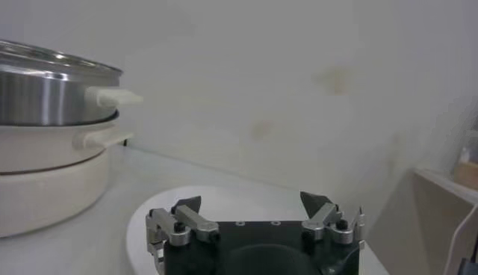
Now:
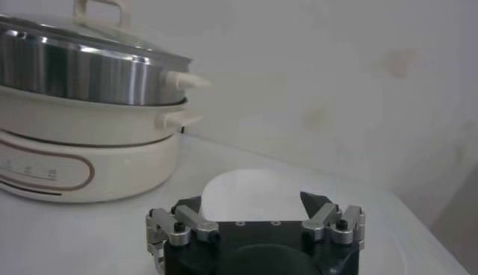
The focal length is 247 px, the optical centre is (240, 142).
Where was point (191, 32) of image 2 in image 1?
[135, 41]
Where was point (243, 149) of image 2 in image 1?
[190, 163]
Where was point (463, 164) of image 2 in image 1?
[391, 176]
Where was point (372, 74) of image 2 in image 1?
[313, 92]
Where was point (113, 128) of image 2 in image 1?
[21, 151]
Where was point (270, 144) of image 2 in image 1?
[218, 158]
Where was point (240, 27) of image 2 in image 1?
[187, 39]
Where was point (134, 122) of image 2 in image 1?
[48, 144]
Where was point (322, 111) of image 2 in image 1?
[267, 126]
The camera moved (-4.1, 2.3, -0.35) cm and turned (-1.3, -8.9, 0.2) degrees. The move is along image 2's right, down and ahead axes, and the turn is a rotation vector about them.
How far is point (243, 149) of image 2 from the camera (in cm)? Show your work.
Match in image 1: (190, 163)
Lens distortion: small
Without the rotation = (190, 163) rotated by (1.3, 8.9, -0.2) degrees = (229, 157)
Disparity in x = 229 − 243 = -14 px
Pixels from centre = 229 − 240 = -11 px
Depth = (focal length × move right − pixels from centre × move ahead) / disparity = (247 × (-4.1) − (-11) × (-0.35)) / (-14) = (-1012.7 − 3.85) / (-14) = -1016.55 / (-14) = 72.6 cm
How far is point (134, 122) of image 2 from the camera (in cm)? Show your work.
Match in image 1: (48, 144)
Lens distortion: small
Without the rotation = (48, 144) rotated by (1.3, 8.9, -0.2) degrees = (103, 139)
Disparity in x = 103 − 134 = -31 px
Pixels from centre = 103 − 240 = -137 px
Depth = (focal length × move right − pixels from centre × move ahead) / disparity = (247 × (-4.1) − (-137) × (-0.35)) / (-31) = (-1012.7 − 47.95) / (-31) = -1060.65 / (-31) = 34.2 cm
